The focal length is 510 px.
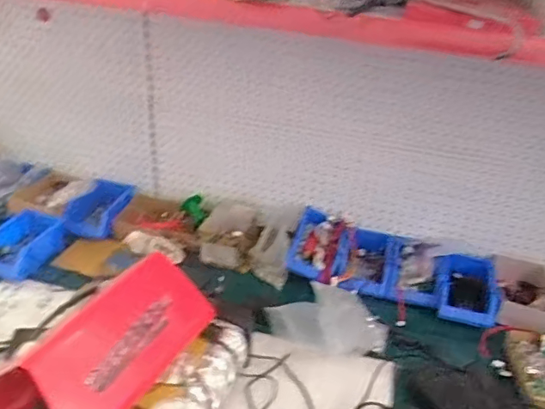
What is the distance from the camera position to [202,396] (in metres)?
0.814

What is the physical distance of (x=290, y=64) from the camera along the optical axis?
43.98 inches

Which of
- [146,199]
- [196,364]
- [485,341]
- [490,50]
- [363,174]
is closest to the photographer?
[490,50]

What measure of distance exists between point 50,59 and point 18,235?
1.399 ft

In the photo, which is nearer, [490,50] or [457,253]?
[490,50]

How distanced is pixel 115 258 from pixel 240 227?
329 millimetres

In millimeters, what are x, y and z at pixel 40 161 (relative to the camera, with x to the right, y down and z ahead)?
(-622, -117, 1402)

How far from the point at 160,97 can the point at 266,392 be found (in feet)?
2.357

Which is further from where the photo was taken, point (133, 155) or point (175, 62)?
point (133, 155)

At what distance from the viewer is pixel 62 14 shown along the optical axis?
3.801ft

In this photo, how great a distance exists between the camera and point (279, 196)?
4.292 feet

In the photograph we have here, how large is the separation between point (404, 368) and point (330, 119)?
56.3 centimetres

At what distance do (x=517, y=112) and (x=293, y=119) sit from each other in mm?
494

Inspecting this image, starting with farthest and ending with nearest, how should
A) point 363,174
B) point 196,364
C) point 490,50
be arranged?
point 363,174 → point 196,364 → point 490,50

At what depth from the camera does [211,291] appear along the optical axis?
116.2cm

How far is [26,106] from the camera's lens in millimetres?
1307

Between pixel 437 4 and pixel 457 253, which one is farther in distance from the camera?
pixel 457 253

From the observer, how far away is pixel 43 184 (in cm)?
137.2

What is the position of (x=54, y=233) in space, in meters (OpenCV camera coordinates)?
(-0.527, 0.070, 1.265)

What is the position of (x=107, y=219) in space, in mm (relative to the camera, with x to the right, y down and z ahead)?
(-421, 38, 1332)

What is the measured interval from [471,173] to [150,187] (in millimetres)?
814

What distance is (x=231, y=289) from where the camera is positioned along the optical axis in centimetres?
117.0

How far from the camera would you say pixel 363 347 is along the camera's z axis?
104.2 cm
